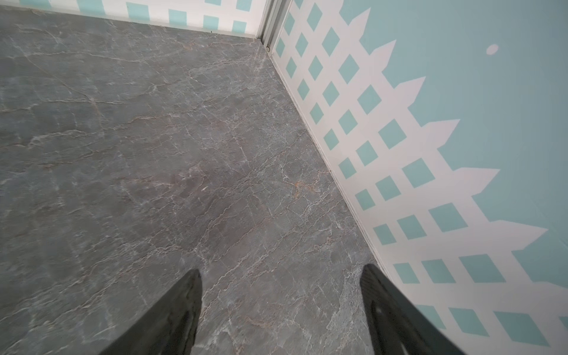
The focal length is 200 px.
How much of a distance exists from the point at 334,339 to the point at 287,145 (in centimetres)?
23.9

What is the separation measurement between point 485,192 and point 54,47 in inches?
20.43

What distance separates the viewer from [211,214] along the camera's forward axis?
0.225 meters

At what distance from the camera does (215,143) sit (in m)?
0.266

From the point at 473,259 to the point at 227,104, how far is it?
1.219 feet

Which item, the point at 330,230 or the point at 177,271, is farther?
the point at 330,230

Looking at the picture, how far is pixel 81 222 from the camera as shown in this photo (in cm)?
17.7

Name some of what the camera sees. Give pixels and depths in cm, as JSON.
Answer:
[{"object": "wall", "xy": [445, 138], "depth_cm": 23.4}]

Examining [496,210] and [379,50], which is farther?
[379,50]

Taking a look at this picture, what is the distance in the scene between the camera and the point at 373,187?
328 millimetres

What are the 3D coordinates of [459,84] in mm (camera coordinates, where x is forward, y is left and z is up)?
(214, -195, 88)

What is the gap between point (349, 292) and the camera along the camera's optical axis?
25.1cm

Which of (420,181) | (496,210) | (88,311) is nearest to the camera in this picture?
(88,311)

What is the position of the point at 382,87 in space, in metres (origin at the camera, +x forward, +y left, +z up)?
(0.282, -0.147, 0.113)

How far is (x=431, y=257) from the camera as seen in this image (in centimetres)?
27.4

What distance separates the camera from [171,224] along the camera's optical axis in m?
0.205

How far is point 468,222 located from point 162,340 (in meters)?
0.310

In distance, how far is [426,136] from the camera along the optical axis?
0.250 m
